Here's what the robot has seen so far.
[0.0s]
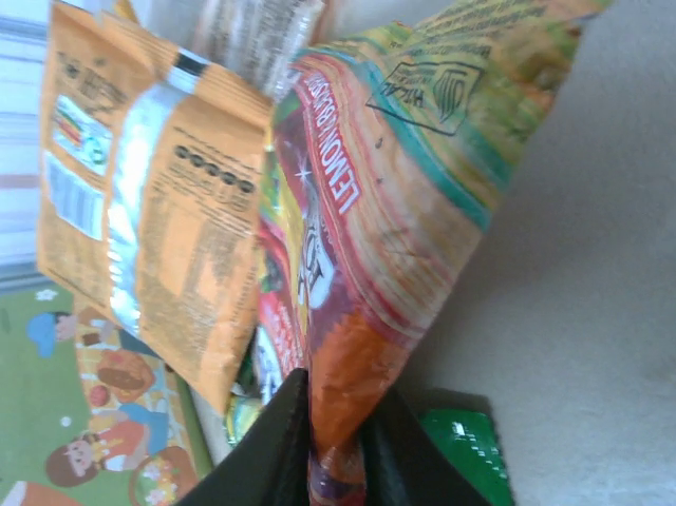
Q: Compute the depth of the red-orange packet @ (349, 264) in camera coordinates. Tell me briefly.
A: Somewhere near 7.5 centimeters.
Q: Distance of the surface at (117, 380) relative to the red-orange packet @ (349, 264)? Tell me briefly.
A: It's about 30.3 centimeters.
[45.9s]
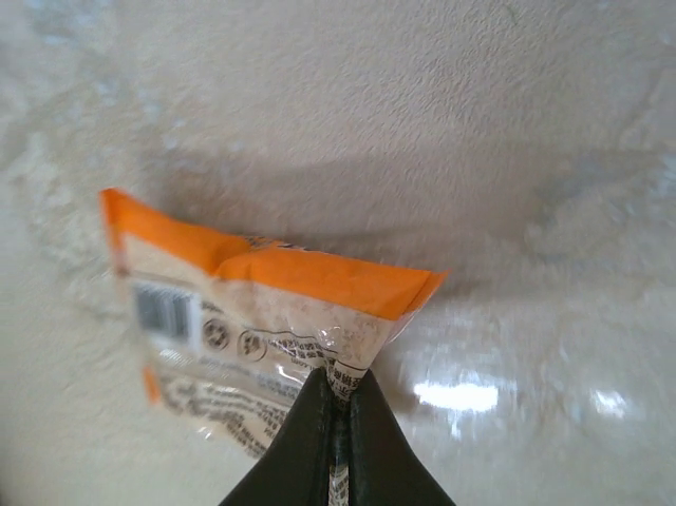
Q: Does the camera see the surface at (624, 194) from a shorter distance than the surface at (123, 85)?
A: Yes
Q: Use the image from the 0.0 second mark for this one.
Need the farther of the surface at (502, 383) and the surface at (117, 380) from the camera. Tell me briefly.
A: The surface at (117, 380) sits farther back.
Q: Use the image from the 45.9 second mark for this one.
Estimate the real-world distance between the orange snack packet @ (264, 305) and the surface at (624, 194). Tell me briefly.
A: About 8.0 centimeters, straight-line.
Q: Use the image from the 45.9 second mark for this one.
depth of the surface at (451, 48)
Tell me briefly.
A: The surface at (451, 48) sits about 8.4 centimeters away.
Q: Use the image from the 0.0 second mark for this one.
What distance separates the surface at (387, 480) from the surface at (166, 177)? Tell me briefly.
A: Somewhere around 16.4 centimeters.
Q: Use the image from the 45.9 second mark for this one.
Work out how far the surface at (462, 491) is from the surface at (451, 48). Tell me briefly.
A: Close to 11.7 centimeters.
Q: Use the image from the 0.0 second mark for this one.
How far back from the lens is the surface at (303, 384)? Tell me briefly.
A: 8.2 centimeters from the camera.
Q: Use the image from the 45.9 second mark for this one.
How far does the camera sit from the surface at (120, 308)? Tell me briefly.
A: 14.2 centimeters or so.
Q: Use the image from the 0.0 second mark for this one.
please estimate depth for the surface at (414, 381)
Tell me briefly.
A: I'd estimate 14.3 centimeters.
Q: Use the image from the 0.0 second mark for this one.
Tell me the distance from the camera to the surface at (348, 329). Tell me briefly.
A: About 7.1 centimeters.
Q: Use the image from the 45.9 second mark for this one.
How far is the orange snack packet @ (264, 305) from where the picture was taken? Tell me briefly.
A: Roughly 9.9 centimeters from the viewpoint.
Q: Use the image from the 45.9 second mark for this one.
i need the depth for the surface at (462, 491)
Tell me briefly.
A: Roughly 11.9 centimeters from the viewpoint.
